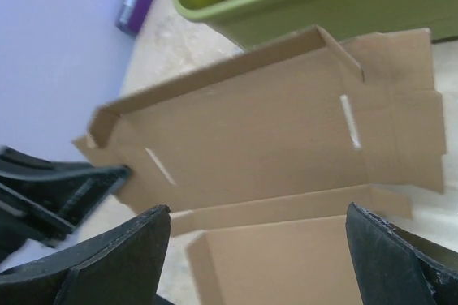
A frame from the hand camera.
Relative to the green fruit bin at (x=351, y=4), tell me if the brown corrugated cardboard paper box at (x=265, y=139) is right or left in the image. left
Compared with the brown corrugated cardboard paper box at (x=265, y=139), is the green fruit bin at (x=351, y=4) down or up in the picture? up
